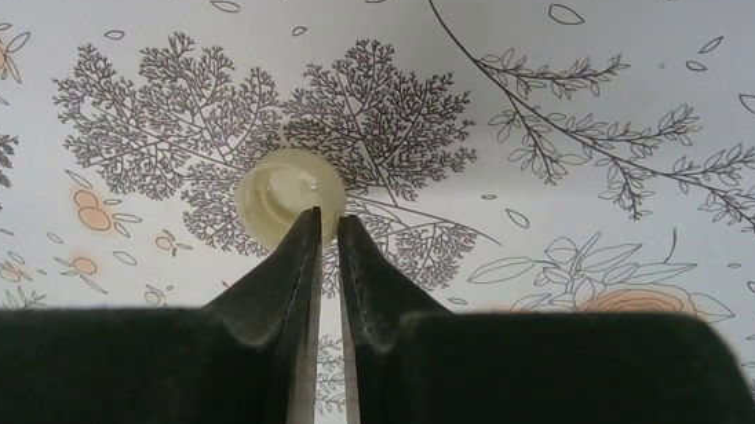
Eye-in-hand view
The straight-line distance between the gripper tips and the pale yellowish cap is 15 mm.
